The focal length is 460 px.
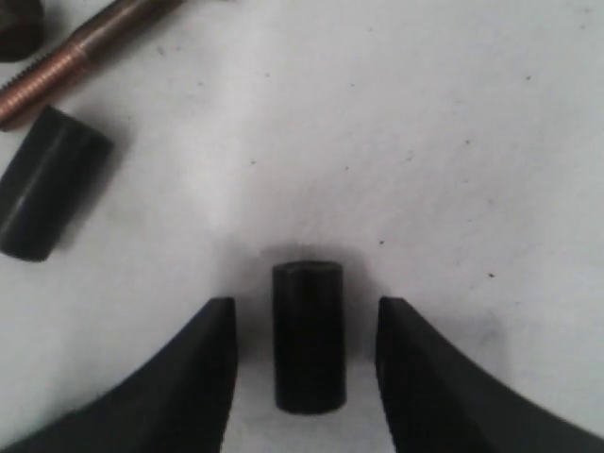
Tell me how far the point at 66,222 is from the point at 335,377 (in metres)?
0.072

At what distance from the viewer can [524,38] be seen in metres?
0.123

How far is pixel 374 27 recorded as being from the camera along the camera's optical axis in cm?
12.1

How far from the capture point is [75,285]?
11.8 cm

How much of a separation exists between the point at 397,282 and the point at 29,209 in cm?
8.9

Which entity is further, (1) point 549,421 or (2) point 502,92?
(2) point 502,92

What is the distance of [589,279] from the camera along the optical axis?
0.125 m

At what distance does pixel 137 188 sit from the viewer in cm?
11.8

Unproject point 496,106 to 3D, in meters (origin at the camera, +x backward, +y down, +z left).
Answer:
(-0.123, -0.026, -0.051)

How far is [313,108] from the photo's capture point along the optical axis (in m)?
0.121

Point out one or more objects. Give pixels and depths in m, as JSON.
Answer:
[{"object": "short black cylindrical sleeve", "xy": [309, 344], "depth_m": 0.106}]

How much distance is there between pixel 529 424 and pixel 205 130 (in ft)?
0.302

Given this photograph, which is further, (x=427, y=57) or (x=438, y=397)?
(x=427, y=57)

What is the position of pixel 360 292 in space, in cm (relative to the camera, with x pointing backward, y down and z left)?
(-12.2, 2.2, -1.5)

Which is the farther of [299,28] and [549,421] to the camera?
[299,28]

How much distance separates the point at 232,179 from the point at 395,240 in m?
0.045

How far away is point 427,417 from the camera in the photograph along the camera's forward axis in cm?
8.0

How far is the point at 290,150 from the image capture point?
12.1 centimetres
